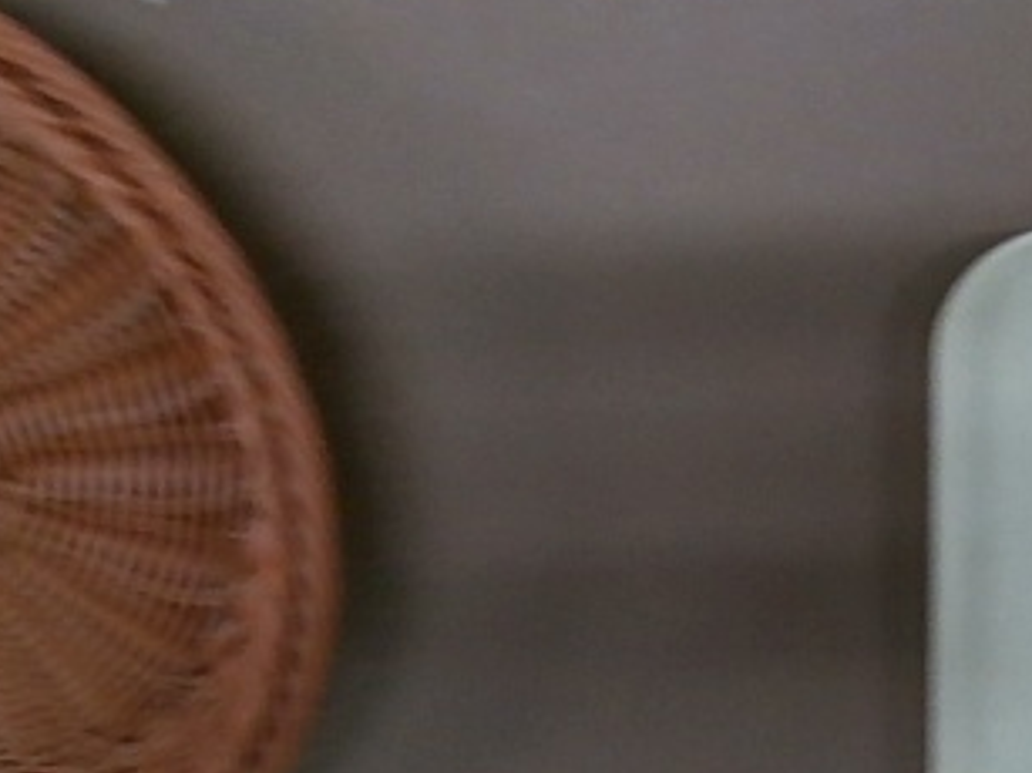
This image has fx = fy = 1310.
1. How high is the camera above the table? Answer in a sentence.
The camera is at 37.3 cm.
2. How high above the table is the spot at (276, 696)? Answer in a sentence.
Its height is 5.6 cm.
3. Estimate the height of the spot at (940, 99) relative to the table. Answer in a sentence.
Its height is 0.0 cm.
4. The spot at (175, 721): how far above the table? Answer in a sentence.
It's 2.0 cm up.
